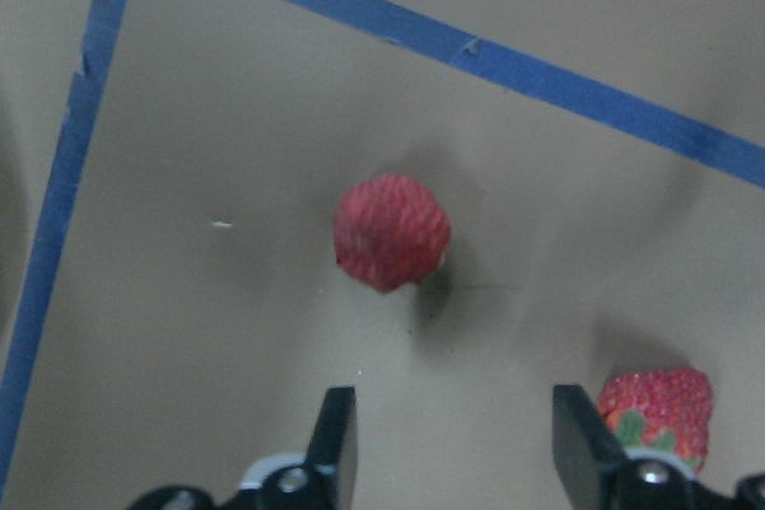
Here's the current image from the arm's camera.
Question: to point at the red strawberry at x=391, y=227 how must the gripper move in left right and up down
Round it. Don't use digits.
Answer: left two centimetres; up five centimetres

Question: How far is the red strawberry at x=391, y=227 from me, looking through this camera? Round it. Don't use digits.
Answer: fifteen centimetres

